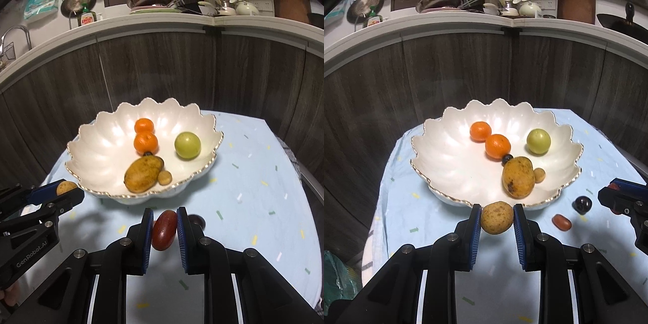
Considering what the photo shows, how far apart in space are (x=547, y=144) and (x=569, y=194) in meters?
0.100

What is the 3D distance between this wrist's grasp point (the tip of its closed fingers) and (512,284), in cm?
10.3

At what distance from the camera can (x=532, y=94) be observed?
1.906ft

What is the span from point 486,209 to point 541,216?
131 mm

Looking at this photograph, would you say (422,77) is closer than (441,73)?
Yes

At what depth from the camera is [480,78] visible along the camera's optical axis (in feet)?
1.707

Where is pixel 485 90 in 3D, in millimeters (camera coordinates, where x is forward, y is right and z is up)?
(571, -7, 289)

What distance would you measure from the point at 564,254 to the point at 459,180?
207 mm

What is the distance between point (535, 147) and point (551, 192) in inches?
4.33

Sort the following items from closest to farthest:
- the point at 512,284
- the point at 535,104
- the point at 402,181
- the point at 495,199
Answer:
the point at 512,284 → the point at 495,199 → the point at 402,181 → the point at 535,104

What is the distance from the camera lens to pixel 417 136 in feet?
0.793

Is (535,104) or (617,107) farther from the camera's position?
(535,104)

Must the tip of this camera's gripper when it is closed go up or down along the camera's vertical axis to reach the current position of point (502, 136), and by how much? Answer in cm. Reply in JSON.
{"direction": "up", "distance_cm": 8.6}

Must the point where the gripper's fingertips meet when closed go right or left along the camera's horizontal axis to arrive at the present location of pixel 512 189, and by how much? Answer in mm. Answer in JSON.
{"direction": "right", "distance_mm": 26}

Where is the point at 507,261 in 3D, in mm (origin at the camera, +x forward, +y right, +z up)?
(158, 24, -121)

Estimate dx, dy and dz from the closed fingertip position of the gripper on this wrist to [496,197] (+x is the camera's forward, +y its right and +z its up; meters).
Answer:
(0.093, 0.006, -0.011)

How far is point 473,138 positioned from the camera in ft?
1.028

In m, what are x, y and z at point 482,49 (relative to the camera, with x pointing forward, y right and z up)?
(0.447, -0.023, 0.409)

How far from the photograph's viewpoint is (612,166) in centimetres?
26.0

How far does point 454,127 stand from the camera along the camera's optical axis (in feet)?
1.049

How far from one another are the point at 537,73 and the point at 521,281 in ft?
2.089

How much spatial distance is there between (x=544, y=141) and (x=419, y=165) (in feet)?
0.695

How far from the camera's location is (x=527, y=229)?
0.083 metres

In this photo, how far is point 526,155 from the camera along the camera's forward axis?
0.290 metres

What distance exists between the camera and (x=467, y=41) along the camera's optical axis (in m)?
0.396

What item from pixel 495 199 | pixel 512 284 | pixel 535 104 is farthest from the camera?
pixel 535 104

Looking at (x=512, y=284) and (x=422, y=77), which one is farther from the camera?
(x=422, y=77)
